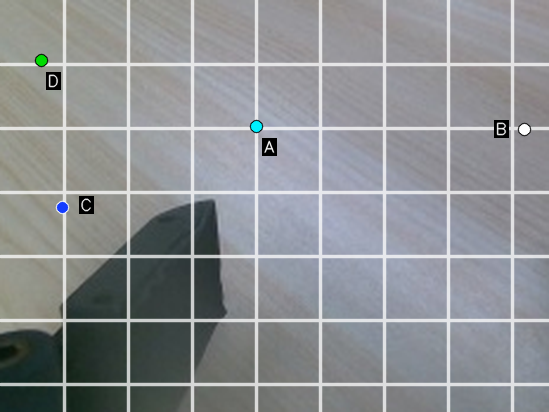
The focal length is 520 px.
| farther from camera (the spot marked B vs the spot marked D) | The spot marked D. |
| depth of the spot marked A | 143 mm. |
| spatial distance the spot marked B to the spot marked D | 152 mm. |
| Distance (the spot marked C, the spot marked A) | 55 mm. |
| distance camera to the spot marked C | 147 mm. |
